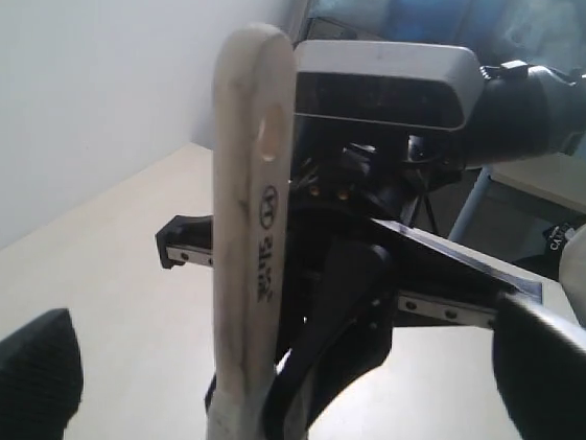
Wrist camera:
Q1. I'd like the distance from the camera to the spot at pixel 172,90. Give it in millimeters. Number only.
A1. 772

Q2. How far is the spot at pixel 560,356 from where the picture was taken? Give it in millimeters. Number only.
A2. 95

Q3. Compare the depth of the spot at pixel 369,353 and the spot at pixel 142,232; which is closer to the camera?
A3. spot at pixel 369,353

Q4. Depth reading at the spot at pixel 285,391? Give it in millimeters. Number only.
A4. 154

Q5. Is it the case that the spot at pixel 275,408 lies farther from the camera than the spot at pixel 154,207? Answer yes or no.
A5. No

Q6. Judging from the image, how far is the spot at pixel 275,408 from the spot at pixel 172,90? Give it in millimeters. Number only.
A6. 691

